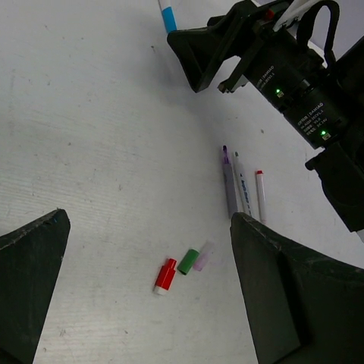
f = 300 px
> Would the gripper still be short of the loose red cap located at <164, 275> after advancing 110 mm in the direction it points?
No.
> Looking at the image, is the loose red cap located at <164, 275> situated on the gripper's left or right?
Should be right.
